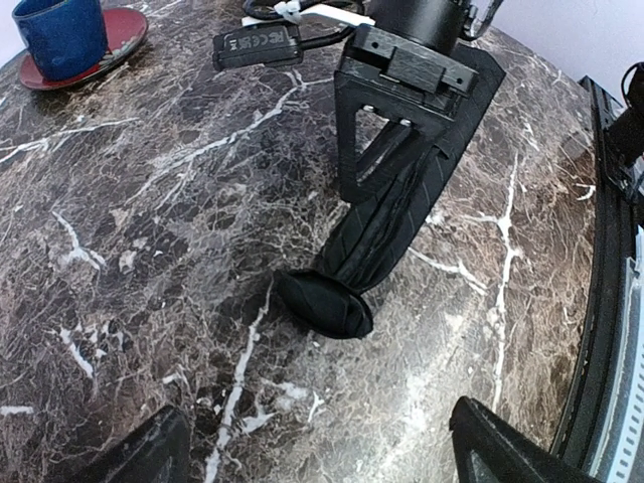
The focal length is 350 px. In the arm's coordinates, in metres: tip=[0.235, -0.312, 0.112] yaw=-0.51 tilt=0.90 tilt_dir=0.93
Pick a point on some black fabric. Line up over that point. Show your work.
Black fabric: pixel (376, 231)
Spot straight below the gripper: (293, 416)
Error right in the image ~ 0.056 m
Error up in the image ~ 0.122 m
Image right, in the arm's axes = (cos(yaw), sin(yaw)) = (cos(-0.51), sin(-0.51)) = (0.873, -0.488)
Image up, in the arm's axes = (-sin(yaw), cos(yaw)) = (0.488, 0.873)
Move = error right * image right + error up * image up = 0.056 * (0.873, -0.488) + 0.122 * (0.488, 0.873) = (0.108, 0.079) m
Goal = tip + move = (0.235, -0.312) + (0.108, 0.079) = (0.343, -0.233) m
Length of the move = sqrt(0.108**2 + 0.079**2) = 0.134 m
Already lined up (within 0.02 m)? 0.134 >= 0.02, so no
